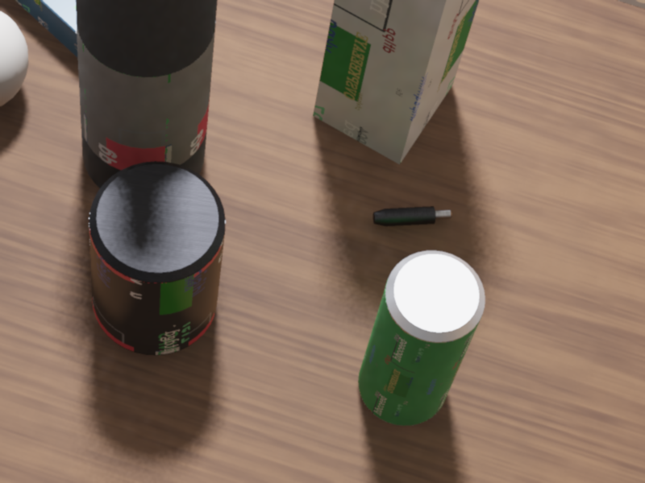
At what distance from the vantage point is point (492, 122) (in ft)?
3.791

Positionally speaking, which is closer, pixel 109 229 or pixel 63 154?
pixel 109 229

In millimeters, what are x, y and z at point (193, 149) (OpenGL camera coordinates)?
(-77, 55, -1072)

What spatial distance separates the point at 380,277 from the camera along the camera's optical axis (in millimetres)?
1099

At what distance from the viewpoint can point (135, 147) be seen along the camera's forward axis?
1041 mm

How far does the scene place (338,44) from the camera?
1062 mm

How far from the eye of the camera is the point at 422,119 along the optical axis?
3.676ft

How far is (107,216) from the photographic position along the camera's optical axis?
3.206 ft

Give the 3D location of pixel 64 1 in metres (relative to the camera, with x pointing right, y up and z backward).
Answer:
(-0.161, 0.150, -1.129)

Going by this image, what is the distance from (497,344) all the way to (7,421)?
293mm

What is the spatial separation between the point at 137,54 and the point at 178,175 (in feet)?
0.252

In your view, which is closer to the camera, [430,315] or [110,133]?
[430,315]

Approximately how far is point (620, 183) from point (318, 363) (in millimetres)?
232

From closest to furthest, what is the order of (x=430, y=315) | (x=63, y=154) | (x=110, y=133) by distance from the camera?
(x=430, y=315) → (x=110, y=133) → (x=63, y=154)

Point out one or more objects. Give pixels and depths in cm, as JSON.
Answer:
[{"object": "plug", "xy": [409, 216], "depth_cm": 110.8}]

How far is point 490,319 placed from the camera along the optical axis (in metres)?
1.094

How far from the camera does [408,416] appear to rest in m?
1.040

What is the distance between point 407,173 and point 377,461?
192 millimetres
